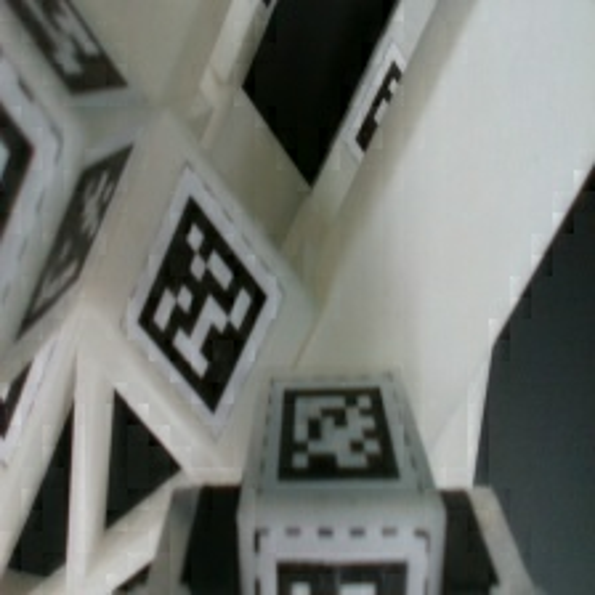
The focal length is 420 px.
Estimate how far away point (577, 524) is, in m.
0.215
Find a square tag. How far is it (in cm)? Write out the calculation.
Position in the image: (203, 309)
Endpoints: (144, 277), (267, 326)
Size in pixels = √((267 - 144)² + (326 - 277)²) = 132 px
True size ≈ 2.7 cm
Depth = focal length × true size / size in pixels = 420 × 2.7 / 132 = 8.6 cm
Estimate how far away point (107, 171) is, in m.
0.072
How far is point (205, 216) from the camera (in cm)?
8.8
